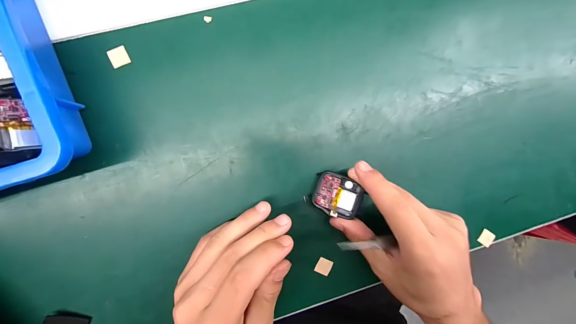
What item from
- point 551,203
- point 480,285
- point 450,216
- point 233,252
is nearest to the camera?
point 233,252

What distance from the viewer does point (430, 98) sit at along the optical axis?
0.859ft

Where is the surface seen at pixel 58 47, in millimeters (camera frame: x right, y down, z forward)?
(-195, -97, 219)

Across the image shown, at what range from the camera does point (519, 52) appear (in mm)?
273

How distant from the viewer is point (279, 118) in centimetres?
24.8

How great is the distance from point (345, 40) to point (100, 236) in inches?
11.45

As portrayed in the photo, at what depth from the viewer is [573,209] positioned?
0.944 ft

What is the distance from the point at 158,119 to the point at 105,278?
154 millimetres

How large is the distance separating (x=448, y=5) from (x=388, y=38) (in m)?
0.075

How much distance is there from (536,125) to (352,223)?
0.238 m

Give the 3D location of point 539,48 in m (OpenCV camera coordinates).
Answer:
(0.266, -0.120, 0.273)

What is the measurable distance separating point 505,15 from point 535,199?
20.3cm

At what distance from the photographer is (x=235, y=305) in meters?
0.160

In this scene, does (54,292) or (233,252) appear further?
(54,292)

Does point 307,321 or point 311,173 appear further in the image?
point 307,321

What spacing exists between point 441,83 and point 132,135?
30.2cm

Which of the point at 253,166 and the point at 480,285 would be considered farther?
the point at 480,285

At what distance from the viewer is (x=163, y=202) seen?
0.237 meters

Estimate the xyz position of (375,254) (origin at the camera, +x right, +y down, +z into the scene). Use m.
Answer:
(0.076, 0.081, 0.225)

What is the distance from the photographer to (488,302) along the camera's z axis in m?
1.340

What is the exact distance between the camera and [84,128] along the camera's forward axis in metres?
0.219

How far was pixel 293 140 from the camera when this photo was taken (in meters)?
0.250

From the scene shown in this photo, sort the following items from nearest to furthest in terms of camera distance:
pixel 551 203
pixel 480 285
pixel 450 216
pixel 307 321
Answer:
pixel 450 216 → pixel 551 203 → pixel 307 321 → pixel 480 285
